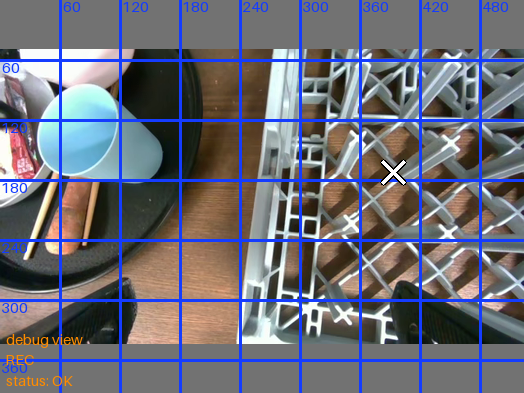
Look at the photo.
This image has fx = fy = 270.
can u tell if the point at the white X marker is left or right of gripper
right
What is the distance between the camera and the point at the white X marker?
roughly 24.8 centimetres
